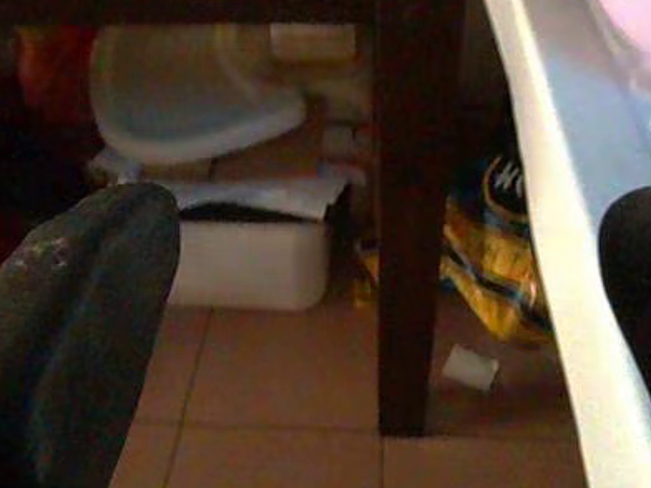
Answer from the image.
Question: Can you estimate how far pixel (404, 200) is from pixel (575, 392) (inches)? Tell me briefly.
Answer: Roughly 16.0 inches in a straight line.

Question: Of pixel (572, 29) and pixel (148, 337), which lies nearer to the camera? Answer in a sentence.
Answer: Pretty sure it's pixel (148, 337).

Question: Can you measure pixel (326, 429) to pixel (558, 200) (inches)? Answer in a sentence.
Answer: It's about 29.2 inches.

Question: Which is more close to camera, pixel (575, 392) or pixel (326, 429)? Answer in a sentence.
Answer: Pixel (575, 392) is nearer the lens.

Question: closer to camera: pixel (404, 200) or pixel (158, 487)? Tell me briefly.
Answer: Should be pixel (404, 200).

